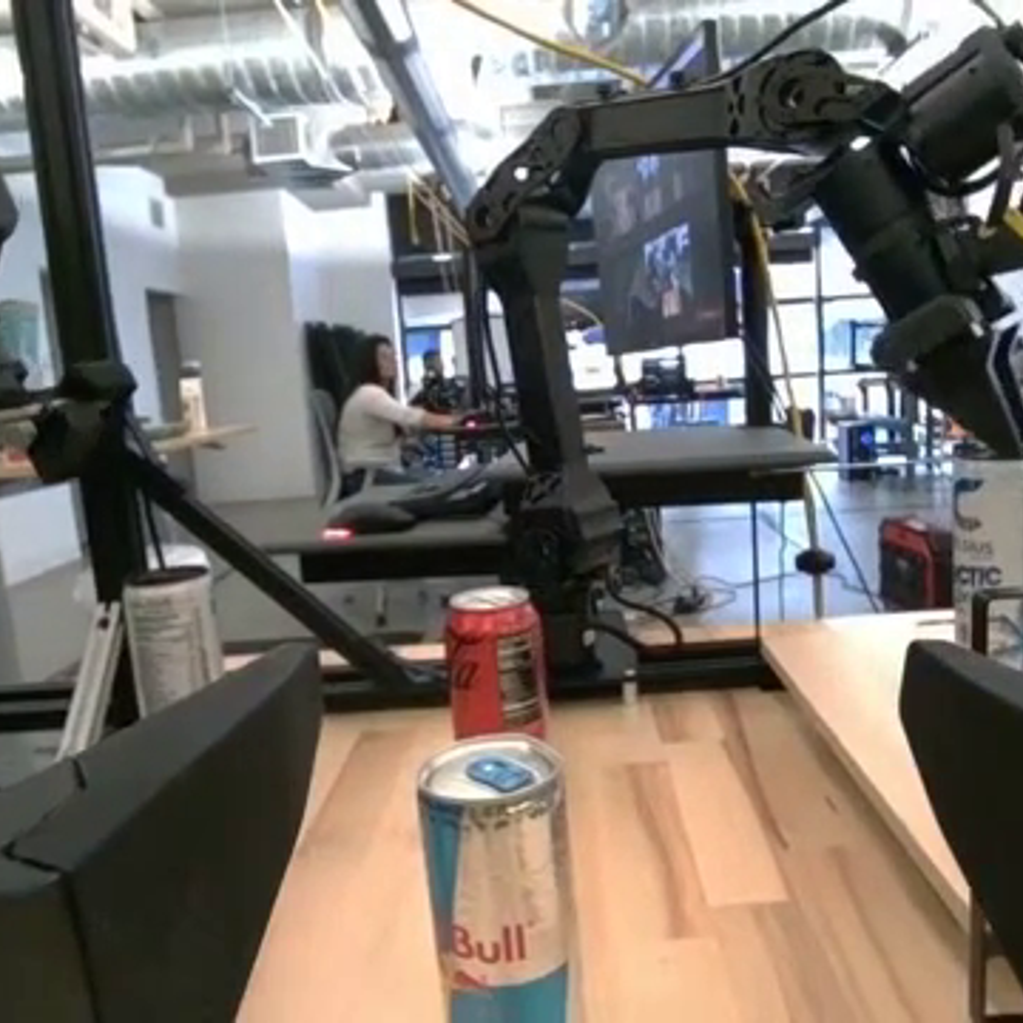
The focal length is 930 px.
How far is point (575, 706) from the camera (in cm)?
75.3
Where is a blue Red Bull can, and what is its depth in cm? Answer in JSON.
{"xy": [495, 870], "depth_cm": 31.1}
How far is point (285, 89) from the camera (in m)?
4.244
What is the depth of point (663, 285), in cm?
131.0
